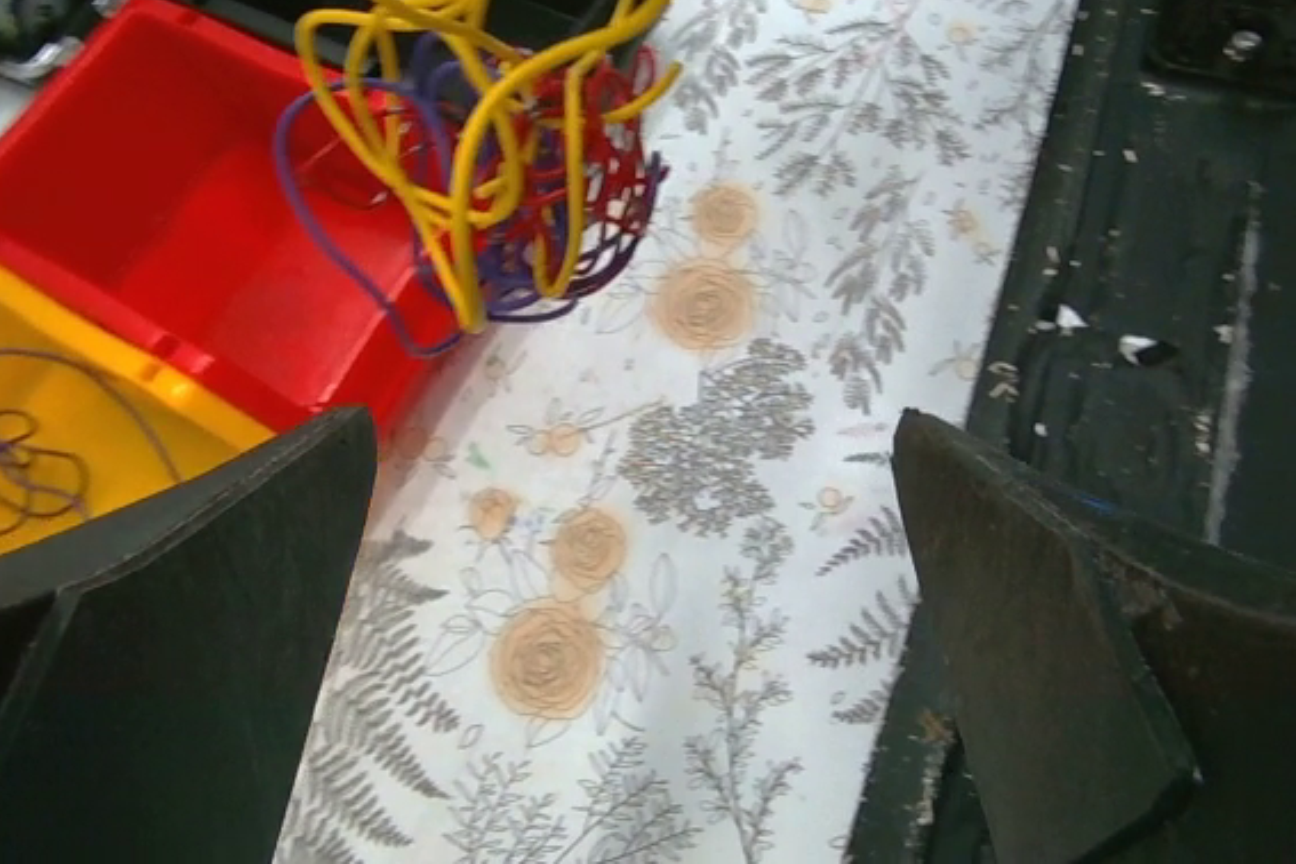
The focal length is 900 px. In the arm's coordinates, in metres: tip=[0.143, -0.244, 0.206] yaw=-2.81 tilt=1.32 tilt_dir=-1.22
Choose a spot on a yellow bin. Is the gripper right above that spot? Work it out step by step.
Yellow bin: at (58, 424)
Going straight down, the gripper lands at: (686, 600)
Gap right in the picture ≈ -0.259 m
Gap up in the picture ≈ 0.071 m
Picture right, in the arm's axes = (cos(yaw), sin(yaw)) = (cos(-2.81), sin(-2.81)) = (-0.946, -0.326)
Picture up, in the arm's axes = (-sin(yaw), cos(yaw)) = (0.326, -0.946)
Move = gap right * picture right + gap up * picture up = -0.259 * (-0.946, -0.326) + 0.071 * (0.326, -0.946) = (0.268, 0.017) m
Target = tip + move = (0.143, -0.244) + (0.268, 0.017) = (0.411, -0.227) m
Distance to move = sqrt(0.268^2 + 0.017^2) = 0.269 m
Lined up (within 0.02 m)? 0.269 >= 0.02, so no
